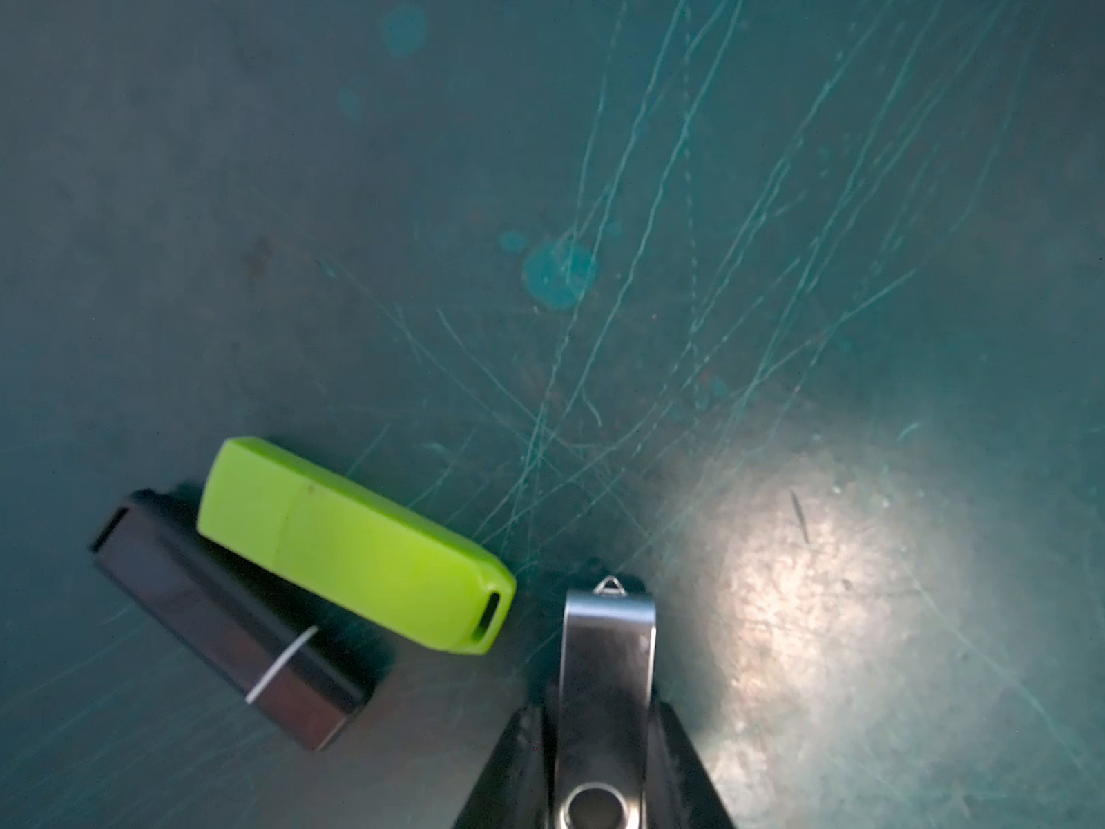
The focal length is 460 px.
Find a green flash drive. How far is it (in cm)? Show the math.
Position in the image: (320, 530)
Opposite edges: (208, 477), (504, 620)
Apparent size = √((504 − 208)² + (620 − 477)²) = 329 px
True size ≈ 5.7 cm
Distance = focal length × true size / apparent size = 460 × 5.7 / 329 = 8.0 cm
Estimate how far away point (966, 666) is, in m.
0.091
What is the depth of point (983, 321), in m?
0.082
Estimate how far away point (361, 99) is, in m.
0.081
